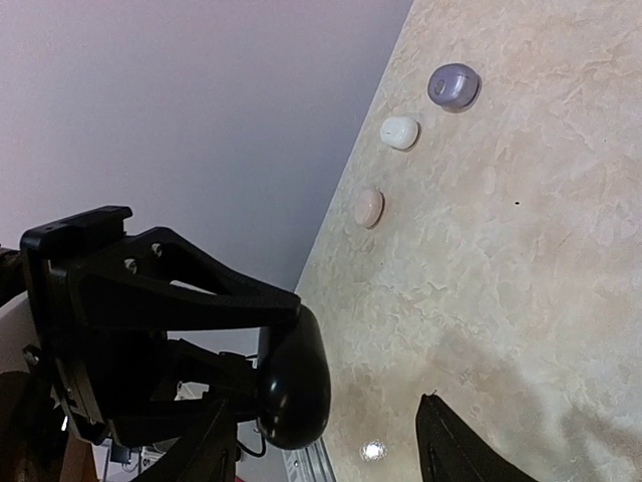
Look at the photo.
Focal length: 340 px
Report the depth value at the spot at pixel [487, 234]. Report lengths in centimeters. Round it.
25 centimeters from the camera.
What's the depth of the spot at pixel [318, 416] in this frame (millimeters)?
Maybe 92 millimeters.
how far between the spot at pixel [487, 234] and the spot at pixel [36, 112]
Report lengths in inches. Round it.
Approximately 27 inches.
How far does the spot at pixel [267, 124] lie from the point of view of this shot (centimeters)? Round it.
55 centimeters from the camera.
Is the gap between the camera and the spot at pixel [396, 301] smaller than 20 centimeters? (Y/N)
N
